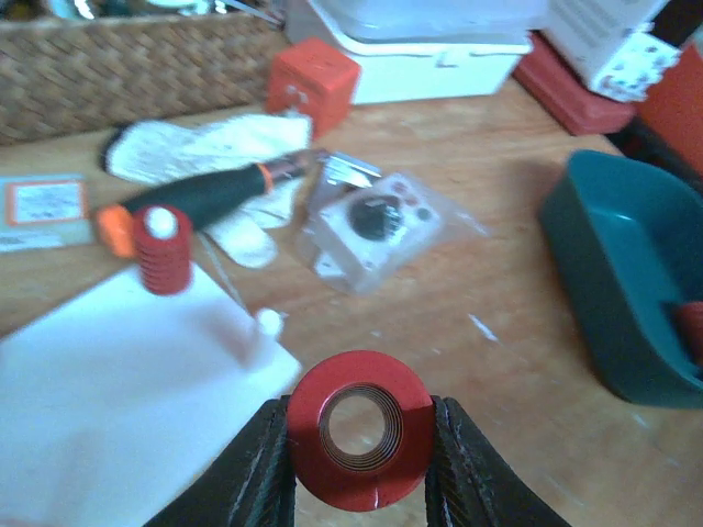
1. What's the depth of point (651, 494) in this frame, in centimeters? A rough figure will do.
30
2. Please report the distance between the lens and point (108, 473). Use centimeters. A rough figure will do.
20
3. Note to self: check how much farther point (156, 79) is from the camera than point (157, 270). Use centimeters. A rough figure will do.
8
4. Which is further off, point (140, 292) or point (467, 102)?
point (467, 102)
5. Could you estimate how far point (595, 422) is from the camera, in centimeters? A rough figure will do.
32
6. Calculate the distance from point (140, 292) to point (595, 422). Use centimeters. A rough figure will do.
33
